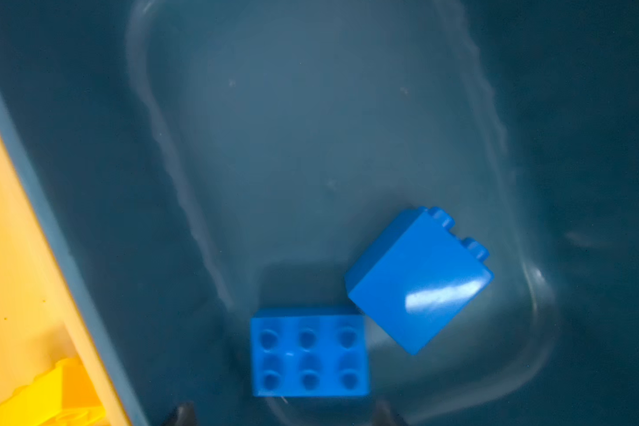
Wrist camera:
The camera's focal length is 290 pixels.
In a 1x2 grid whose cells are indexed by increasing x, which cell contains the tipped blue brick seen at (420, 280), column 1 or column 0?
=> column 1
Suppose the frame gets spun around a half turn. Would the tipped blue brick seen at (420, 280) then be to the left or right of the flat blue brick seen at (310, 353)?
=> left
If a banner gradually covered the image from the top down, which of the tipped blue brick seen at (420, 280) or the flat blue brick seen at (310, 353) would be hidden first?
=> the tipped blue brick
